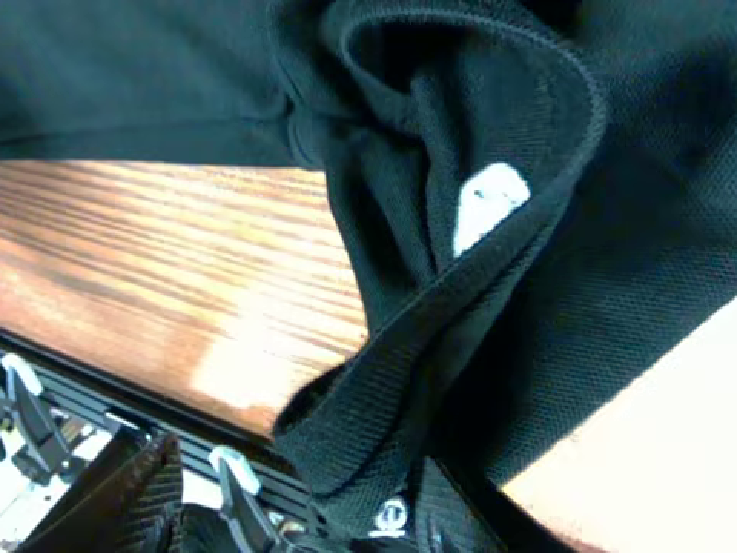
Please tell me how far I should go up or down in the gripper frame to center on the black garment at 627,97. Up 6.1 cm
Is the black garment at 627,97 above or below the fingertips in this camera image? Above
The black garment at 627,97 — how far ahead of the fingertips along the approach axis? Approx. 4.9 cm
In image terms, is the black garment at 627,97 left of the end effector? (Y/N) N
